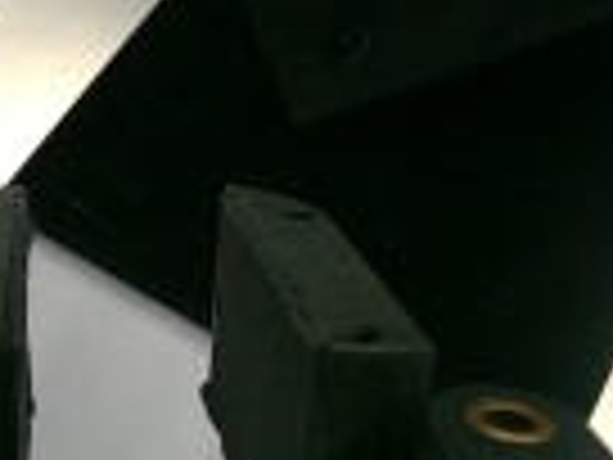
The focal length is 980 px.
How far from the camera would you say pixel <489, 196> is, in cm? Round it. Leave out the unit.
19

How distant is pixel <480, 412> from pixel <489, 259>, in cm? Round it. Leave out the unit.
10

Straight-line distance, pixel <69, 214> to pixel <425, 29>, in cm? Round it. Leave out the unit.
7

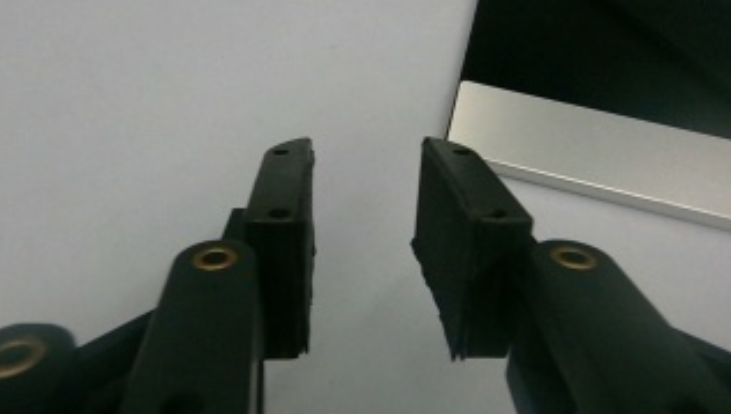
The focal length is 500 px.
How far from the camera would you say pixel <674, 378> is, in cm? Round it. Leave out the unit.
6

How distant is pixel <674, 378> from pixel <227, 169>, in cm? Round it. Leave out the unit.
13

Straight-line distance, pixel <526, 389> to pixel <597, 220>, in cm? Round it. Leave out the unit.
10

